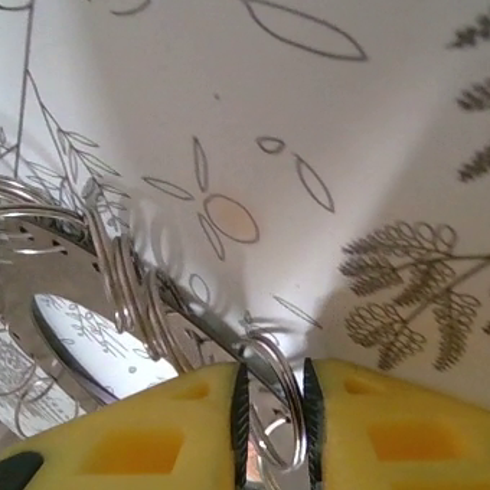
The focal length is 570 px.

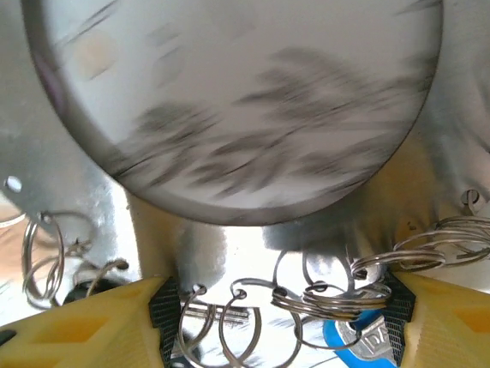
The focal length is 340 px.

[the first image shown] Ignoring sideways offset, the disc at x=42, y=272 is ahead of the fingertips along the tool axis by 4 cm.
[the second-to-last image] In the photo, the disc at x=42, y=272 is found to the left of the gripper.
